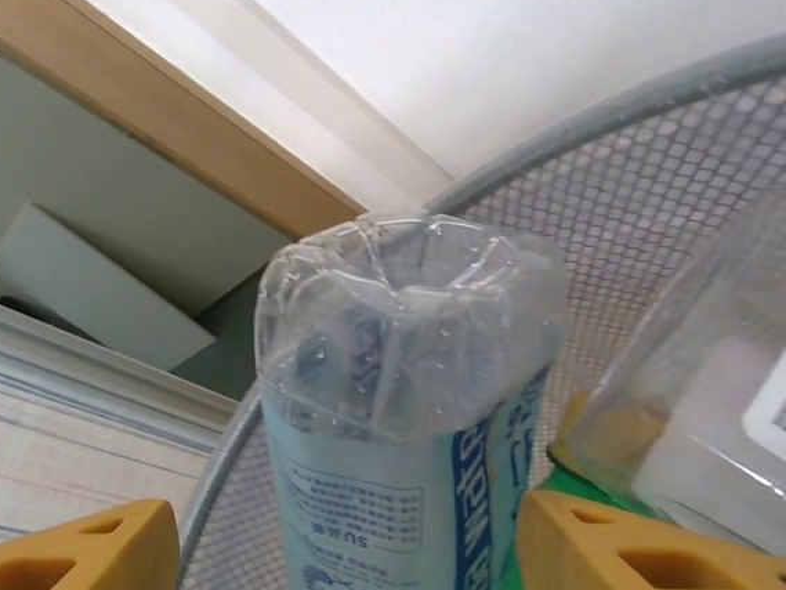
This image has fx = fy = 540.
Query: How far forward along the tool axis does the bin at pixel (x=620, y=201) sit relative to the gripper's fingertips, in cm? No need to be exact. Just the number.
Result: 5
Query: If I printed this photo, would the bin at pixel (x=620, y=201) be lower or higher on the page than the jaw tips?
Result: higher
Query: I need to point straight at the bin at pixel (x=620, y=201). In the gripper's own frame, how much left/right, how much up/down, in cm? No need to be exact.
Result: 6 right; 4 up
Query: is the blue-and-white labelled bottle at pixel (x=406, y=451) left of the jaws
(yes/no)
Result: no
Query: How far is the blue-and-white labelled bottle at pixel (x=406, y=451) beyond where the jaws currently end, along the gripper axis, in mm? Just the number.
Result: 5
